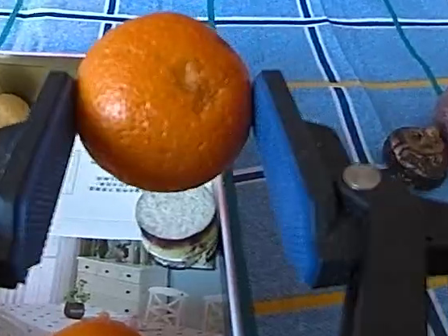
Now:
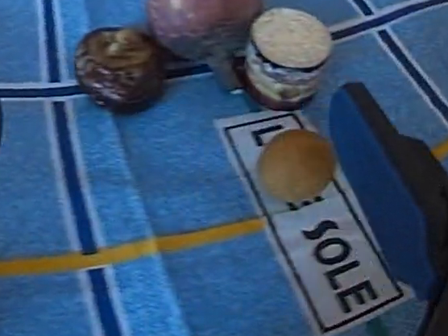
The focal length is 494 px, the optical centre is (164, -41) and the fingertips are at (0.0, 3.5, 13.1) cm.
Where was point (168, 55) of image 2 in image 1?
out of view
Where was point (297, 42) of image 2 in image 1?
out of view
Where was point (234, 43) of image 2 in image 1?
out of view
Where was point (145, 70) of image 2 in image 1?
[443, 157]
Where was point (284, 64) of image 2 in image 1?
out of view
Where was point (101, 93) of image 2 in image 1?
[413, 172]
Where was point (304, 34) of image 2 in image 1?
out of view
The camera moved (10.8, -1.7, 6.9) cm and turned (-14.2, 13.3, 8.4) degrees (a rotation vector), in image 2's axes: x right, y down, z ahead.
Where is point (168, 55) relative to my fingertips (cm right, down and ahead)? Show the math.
Same point in image 1: out of view, so can't triangulate
Depth ≈ 20.1 cm
Right of the camera = (x - centre x) · depth / focal length = (168 - 164) · 20.1 / 494 = 0.2 cm
Down from the camera = (y - centre y) · depth / focal length = (55 - (-41)) · 20.1 / 494 = 3.9 cm
From the fingertips = (right, down, depth) - fingertips = (0.2, 3.9, 20.1) - (0.0, 3.5, 13.1) = (0.2, 0.4, 7.0) cm
If I closed now, would that point be between the fingertips? no
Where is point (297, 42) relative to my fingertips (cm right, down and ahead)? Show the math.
Same point in image 1: out of view, so can't triangulate
Depth ≈ 18.5 cm
Right of the camera ≈ 5.2 cm
Down from the camera ≈ 3.2 cm
From the fingertips = (right, down, depth) - fingertips = (5.2, 3.2, 18.5) - (0.0, 3.5, 13.1) = (5.2, -0.3, 5.4) cm
If I closed now, would that point be between the fingertips? no
